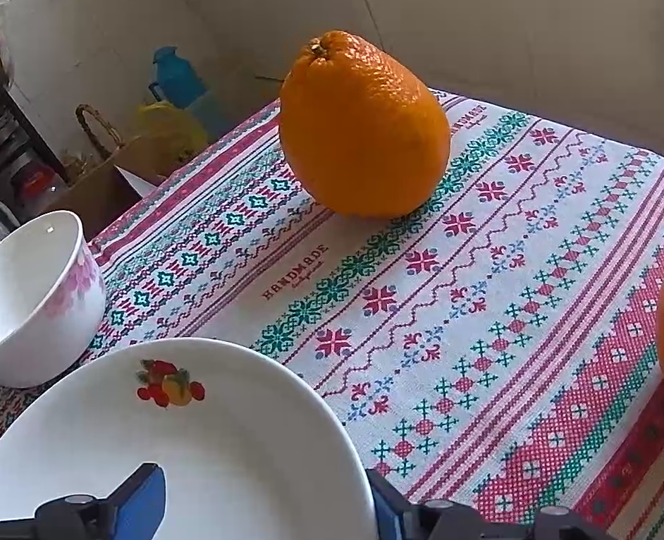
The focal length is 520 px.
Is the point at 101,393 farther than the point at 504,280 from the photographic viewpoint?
No

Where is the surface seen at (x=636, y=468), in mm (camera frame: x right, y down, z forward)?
(104, 60, 145)

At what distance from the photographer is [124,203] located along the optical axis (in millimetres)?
1052

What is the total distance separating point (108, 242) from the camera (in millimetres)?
341

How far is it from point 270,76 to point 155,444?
161.2cm

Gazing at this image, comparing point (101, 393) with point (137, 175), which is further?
point (137, 175)

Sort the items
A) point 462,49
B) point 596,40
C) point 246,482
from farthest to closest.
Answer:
1. point 462,49
2. point 596,40
3. point 246,482

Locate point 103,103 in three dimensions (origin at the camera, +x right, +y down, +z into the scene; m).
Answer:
(-0.721, -0.572, 1.556)

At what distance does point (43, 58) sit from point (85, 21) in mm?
179

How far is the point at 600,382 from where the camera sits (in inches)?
6.75

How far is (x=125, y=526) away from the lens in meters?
0.093

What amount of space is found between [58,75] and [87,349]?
5.022 ft

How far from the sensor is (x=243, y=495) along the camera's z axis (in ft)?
0.486

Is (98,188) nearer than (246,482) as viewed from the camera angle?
No

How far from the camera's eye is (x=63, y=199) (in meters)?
0.984

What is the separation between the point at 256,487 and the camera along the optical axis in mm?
148

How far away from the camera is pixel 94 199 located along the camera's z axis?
1010mm

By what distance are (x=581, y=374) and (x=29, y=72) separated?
67.64 inches

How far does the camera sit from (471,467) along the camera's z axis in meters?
0.164

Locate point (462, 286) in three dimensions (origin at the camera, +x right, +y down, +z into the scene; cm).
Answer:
(5.6, 0.6, 22.2)

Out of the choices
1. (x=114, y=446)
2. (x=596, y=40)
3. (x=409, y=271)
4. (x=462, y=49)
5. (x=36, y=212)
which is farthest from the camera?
(x=36, y=212)

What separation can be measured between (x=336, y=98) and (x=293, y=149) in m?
0.041

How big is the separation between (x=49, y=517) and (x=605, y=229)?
0.762 ft
